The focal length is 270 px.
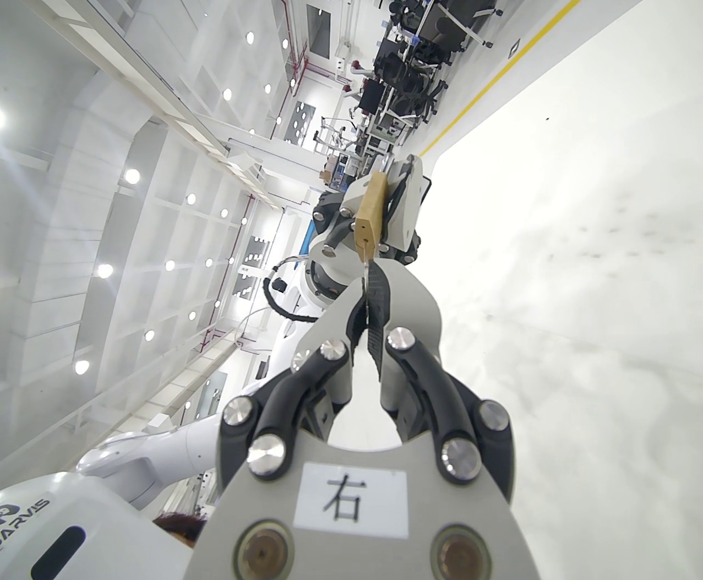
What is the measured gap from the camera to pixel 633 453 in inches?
6.08

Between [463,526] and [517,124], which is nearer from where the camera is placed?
[463,526]

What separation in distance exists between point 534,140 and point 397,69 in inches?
179.73

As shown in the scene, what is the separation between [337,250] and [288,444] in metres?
0.15

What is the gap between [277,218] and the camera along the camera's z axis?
6.61 meters

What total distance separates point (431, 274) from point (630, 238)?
1.151 ft

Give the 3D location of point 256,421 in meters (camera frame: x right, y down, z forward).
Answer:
(-0.025, 0.035, 0.071)

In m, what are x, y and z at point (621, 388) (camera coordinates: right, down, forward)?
(0.189, 0.069, 0.172)

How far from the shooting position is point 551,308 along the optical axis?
0.25 metres

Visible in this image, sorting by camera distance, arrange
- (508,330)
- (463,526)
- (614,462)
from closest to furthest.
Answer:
(463,526) → (614,462) → (508,330)

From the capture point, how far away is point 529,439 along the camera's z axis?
0.23m

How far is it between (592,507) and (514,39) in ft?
9.82

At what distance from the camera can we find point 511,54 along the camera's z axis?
1.86m

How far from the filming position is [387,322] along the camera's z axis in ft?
0.31

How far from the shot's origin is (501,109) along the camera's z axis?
0.43m

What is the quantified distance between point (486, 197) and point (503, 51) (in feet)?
8.81

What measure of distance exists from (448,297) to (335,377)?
0.40 m

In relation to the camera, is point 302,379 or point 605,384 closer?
point 302,379

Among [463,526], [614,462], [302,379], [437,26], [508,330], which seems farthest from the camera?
[437,26]

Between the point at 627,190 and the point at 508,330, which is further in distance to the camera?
the point at 508,330

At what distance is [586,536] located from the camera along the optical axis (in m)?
0.17

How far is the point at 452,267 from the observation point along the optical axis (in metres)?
0.46

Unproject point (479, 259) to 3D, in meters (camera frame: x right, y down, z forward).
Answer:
(0.192, -0.046, 0.384)
